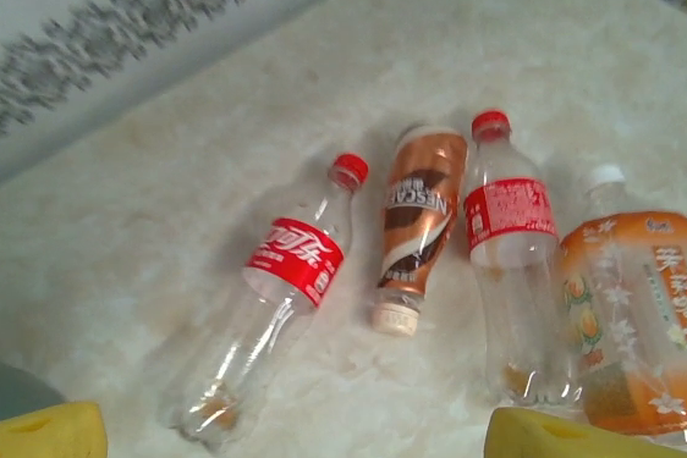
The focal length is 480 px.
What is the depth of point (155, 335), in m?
0.372
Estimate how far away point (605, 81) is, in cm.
47.2
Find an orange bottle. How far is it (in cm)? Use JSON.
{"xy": [636, 325], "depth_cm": 28.7}
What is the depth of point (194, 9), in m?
0.461
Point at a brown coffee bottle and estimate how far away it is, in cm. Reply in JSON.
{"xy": [421, 219], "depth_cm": 34.9}
